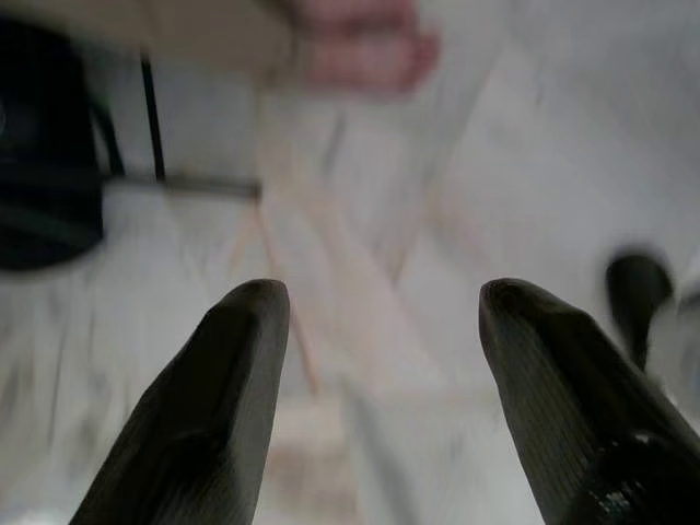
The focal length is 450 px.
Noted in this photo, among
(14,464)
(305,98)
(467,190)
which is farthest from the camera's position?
(14,464)

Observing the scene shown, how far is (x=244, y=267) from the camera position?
0.805 meters

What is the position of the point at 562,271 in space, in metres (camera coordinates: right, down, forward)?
(0.280, 0.019, 0.590)

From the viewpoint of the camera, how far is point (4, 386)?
3.326 ft

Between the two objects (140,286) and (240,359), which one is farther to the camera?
(140,286)

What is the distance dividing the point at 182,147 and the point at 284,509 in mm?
676

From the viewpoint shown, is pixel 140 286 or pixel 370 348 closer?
pixel 370 348

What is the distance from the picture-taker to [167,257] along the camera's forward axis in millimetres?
857

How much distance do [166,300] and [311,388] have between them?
1.133 ft

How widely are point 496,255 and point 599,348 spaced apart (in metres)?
0.581

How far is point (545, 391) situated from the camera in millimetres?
70

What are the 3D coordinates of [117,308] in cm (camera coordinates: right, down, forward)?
(-47.7, 10.4, 89.5)

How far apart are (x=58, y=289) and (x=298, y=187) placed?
605mm

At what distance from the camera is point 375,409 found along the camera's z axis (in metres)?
0.672

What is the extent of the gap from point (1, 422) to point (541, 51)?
4.222ft

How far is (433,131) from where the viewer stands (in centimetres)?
66.2

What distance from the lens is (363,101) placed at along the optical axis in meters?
0.726

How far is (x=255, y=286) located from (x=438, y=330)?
1.928ft

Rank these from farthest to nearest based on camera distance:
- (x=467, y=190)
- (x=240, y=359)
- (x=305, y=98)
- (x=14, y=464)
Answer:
(x=14, y=464) > (x=305, y=98) > (x=467, y=190) > (x=240, y=359)

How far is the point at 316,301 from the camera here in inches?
29.18

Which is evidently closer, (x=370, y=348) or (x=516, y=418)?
(x=516, y=418)

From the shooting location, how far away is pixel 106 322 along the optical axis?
2.975ft

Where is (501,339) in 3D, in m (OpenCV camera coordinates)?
(0.030, 0.017, 0.089)
